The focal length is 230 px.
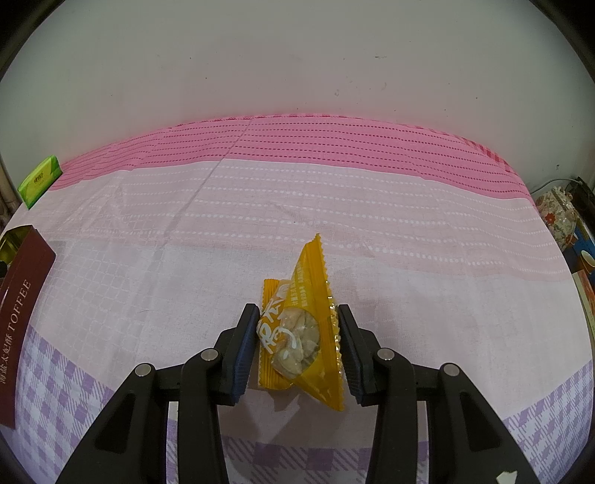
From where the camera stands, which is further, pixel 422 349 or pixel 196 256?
pixel 196 256

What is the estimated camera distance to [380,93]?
0.274m

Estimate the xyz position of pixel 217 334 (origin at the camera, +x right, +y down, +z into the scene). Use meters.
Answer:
(-0.044, 0.046, 0.116)

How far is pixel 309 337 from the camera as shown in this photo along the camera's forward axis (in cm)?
7.9

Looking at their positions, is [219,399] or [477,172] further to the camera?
[477,172]

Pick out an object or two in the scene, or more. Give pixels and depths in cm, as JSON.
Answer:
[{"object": "orange snack packet", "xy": [305, 324], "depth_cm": 8.3}]

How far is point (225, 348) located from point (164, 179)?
221 millimetres

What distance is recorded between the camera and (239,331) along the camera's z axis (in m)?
0.090

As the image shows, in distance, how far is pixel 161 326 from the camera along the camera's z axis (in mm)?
117

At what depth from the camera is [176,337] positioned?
0.113 meters

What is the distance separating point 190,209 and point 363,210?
0.148 meters

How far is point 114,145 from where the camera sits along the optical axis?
0.328m

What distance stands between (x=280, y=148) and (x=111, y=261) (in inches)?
8.57

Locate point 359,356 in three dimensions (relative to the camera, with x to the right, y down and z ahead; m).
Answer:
(0.022, 0.037, 0.073)

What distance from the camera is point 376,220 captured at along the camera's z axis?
176 mm

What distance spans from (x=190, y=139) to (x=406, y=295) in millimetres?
336

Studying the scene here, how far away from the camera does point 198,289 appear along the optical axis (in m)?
0.134

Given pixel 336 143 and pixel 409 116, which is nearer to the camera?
pixel 336 143
